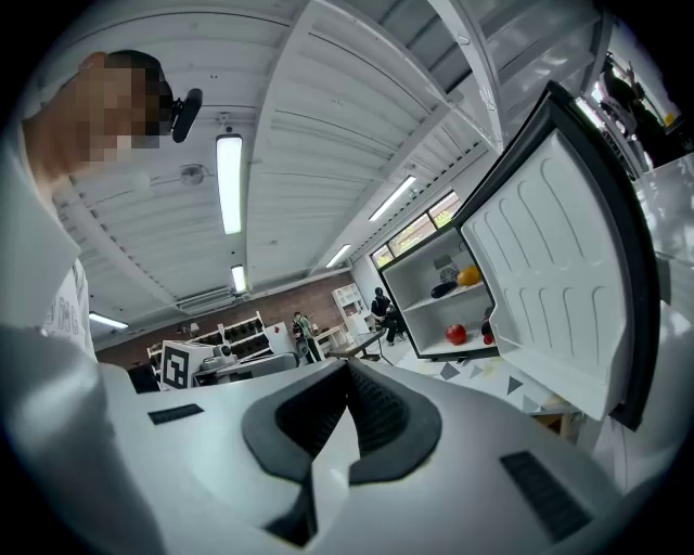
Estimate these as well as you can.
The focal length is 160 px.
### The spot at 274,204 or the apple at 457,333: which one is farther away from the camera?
the spot at 274,204

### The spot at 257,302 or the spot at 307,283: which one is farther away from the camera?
the spot at 307,283

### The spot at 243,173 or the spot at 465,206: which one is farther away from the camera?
the spot at 243,173

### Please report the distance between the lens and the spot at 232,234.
around 2.21 meters

